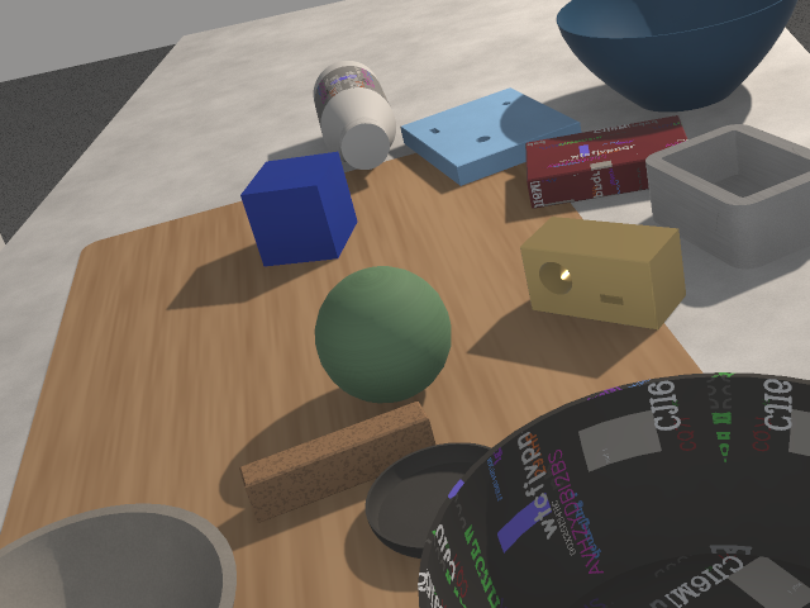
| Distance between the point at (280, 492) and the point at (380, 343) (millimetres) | 68 |
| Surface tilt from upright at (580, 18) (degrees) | 22 |
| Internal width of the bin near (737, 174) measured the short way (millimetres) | 44 |
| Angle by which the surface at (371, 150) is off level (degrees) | 90 |
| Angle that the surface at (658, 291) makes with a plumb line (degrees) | 1 |
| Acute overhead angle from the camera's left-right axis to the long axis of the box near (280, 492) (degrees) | 17 |
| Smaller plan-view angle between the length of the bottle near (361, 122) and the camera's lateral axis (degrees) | 81 |
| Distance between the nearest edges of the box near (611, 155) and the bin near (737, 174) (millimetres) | 13 |
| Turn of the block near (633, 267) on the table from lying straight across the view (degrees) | 36 |
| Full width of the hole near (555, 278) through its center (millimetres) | 17 |
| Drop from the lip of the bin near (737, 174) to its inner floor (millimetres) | 24 |
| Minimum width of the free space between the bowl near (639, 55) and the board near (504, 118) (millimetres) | 30 |
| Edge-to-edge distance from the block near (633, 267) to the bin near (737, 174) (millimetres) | 30 |
